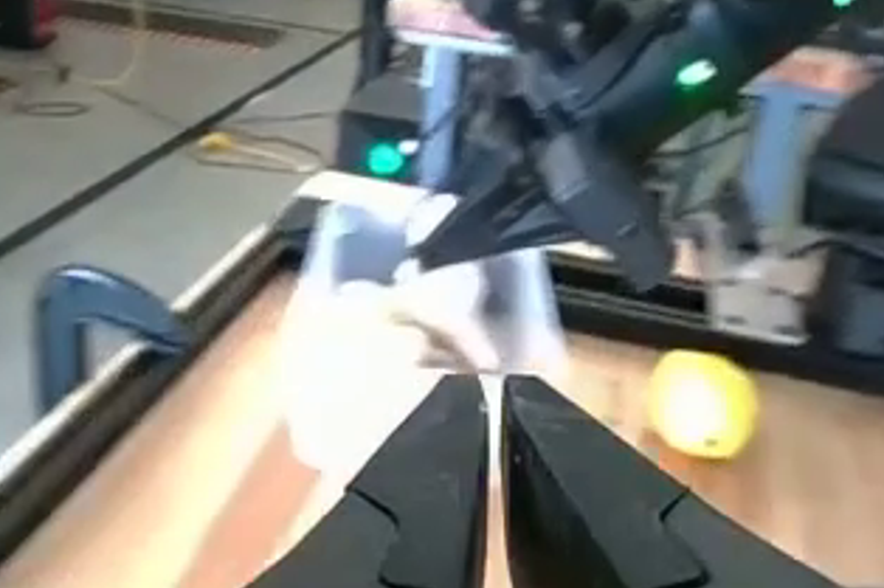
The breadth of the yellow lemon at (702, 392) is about 5.2 cm.
